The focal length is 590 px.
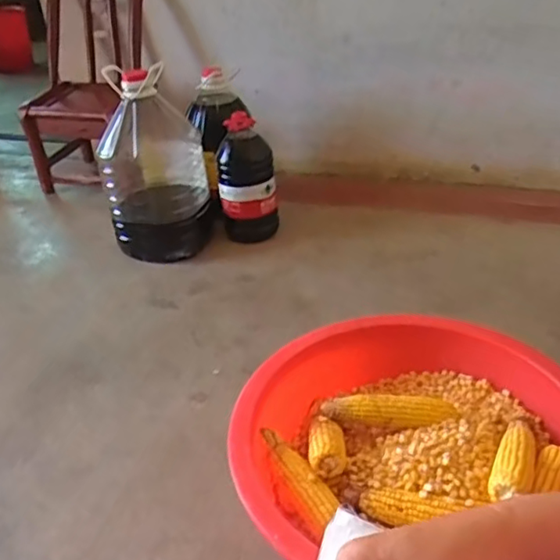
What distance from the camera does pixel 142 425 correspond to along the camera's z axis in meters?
1.076

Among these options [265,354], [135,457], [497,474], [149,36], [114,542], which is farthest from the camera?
[149,36]

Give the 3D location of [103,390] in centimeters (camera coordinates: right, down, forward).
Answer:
(-34.9, 21.9, 117.0)

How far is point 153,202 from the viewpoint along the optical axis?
1.551 metres

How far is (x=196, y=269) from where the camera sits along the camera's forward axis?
1.476 metres

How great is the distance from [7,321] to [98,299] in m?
0.206

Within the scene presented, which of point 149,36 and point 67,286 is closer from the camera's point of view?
point 67,286

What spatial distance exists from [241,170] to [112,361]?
1.929ft

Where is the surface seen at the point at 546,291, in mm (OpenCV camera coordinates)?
(615, 26, 1365)

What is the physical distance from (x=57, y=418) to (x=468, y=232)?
111.3 centimetres

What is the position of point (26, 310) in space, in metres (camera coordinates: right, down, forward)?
(-0.593, 0.072, 1.386)

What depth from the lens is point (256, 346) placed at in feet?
4.233

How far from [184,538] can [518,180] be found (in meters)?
1.429

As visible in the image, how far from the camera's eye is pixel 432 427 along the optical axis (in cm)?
89.1

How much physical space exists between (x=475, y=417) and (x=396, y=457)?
0.557 feet

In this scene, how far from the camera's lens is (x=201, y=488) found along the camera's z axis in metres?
0.927

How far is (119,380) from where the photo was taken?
3.935 feet

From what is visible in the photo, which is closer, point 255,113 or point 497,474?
point 497,474

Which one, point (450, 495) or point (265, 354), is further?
point (265, 354)

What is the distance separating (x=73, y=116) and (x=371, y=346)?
3.915ft

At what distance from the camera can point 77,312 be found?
1.376 metres

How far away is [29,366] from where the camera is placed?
4.020 ft

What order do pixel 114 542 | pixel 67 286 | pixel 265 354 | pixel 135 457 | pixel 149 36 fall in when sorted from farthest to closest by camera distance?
1. pixel 149 36
2. pixel 67 286
3. pixel 265 354
4. pixel 135 457
5. pixel 114 542
